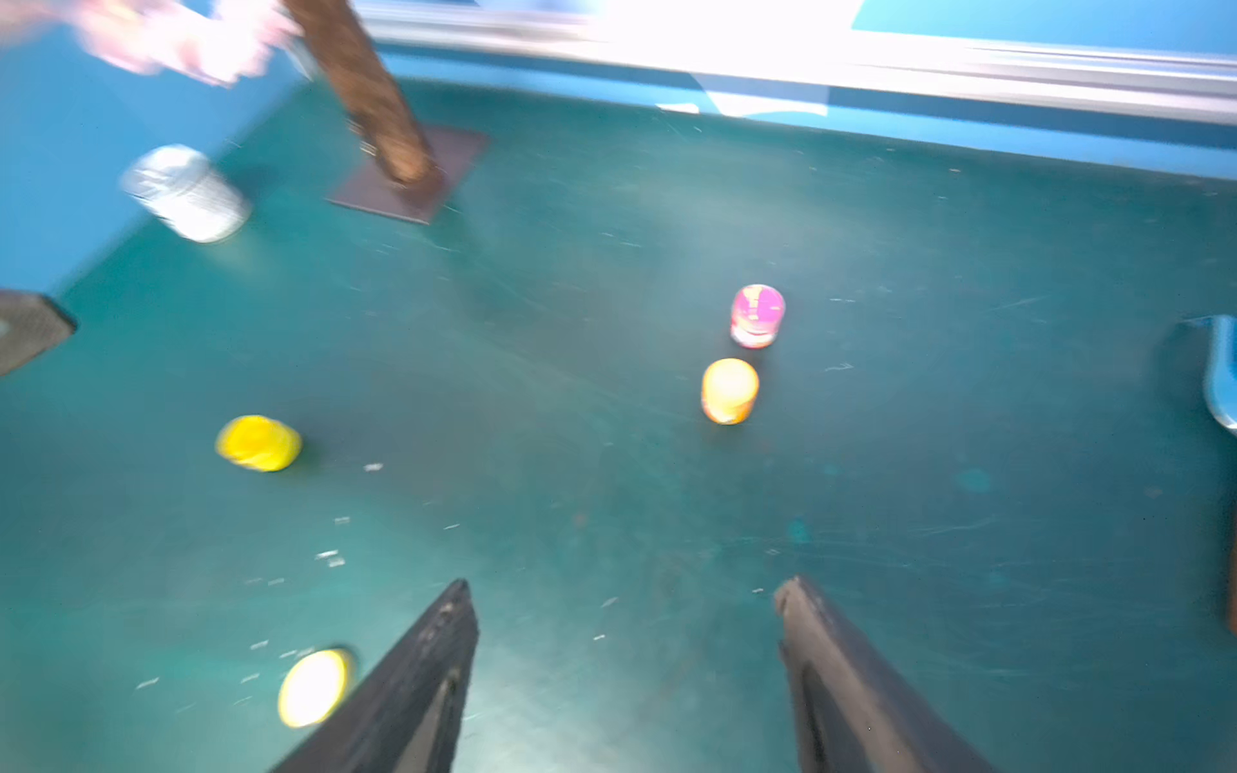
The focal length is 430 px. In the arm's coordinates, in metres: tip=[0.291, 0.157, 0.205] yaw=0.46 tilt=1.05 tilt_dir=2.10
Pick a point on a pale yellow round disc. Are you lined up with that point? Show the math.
Pale yellow round disc: at (314, 688)
Going straight down, the gripper lands at: (659, 647)
Gap right in the picture ≈ -0.210 m
Gap up in the picture ≈ -0.022 m
Picture right, in the arm's axes = (cos(yaw), sin(yaw)) = (cos(0.46), sin(0.46)) = (0.896, 0.444)
Picture up, in the arm's axes = (-sin(yaw), cos(yaw)) = (-0.444, 0.896)
Move = gap right · picture right + gap up · picture up = -0.210 · (0.896, 0.444) + (-0.022) · (-0.444, 0.896) = (-0.178, -0.113) m
Goal = tip + move = (0.291, 0.157) + (-0.178, -0.113) = (0.113, 0.044) m
Distance to move = √((-0.178)² + (-0.113)²) = 0.211 m
Lined up (within 0.02 m)? 0.211 ≥ 0.02, so no
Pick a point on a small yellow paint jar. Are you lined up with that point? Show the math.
Small yellow paint jar: at (259, 442)
Going straight down, the gripper lands at: (659, 647)
Gap right in the picture ≈ -0.293 m
Gap up in the picture ≈ 0.118 m
Picture right, in the arm's axes = (cos(yaw), sin(yaw)) = (cos(0.46), sin(0.46)) = (0.896, 0.444)
Picture up, in the arm's axes = (-sin(yaw), cos(yaw)) = (-0.444, 0.896)
Move = gap right · picture right + gap up · picture up = -0.293 · (0.896, 0.444) + 0.118 · (-0.444, 0.896) = (-0.315, -0.024) m
Goal = tip + move = (0.291, 0.157) + (-0.315, -0.024) = (-0.024, 0.133) m
Distance to move = √((-0.315)² + (-0.024)²) = 0.316 m
Lined up (within 0.02 m)? 0.316 ≥ 0.02, so no
